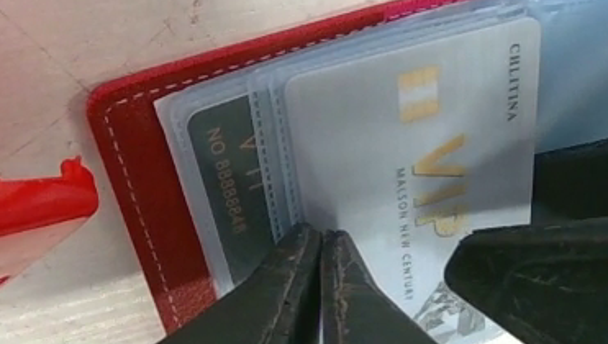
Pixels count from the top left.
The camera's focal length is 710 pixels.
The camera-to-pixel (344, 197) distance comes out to 15.1 cm.
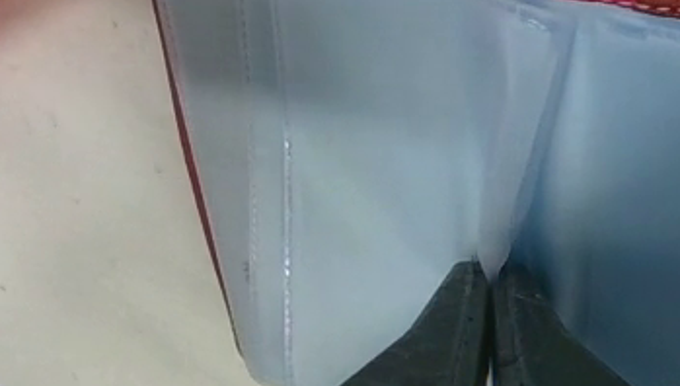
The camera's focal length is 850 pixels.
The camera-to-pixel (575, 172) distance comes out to 12.3 cm.
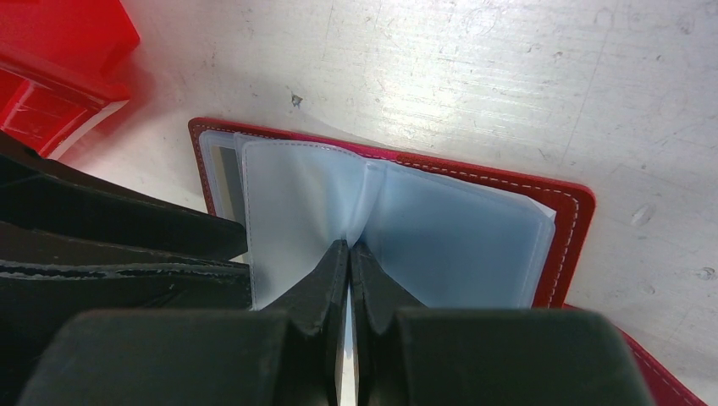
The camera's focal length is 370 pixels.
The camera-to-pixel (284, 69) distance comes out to 13.2 cm.
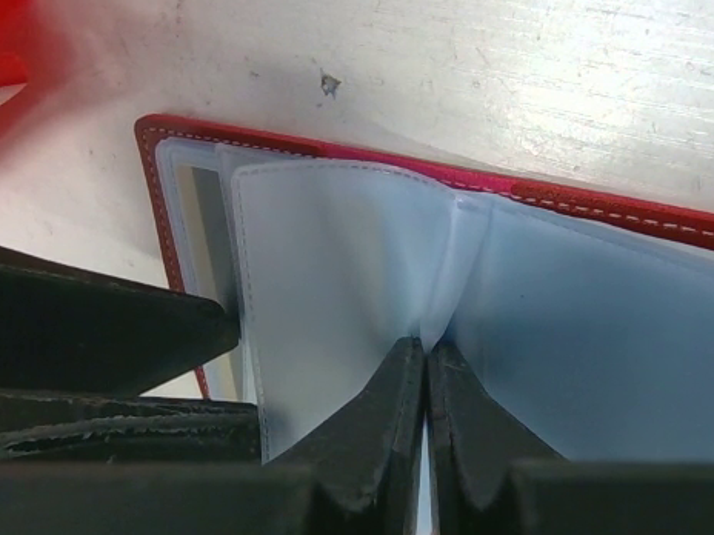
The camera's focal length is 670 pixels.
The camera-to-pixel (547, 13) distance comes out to 10.4 cm.
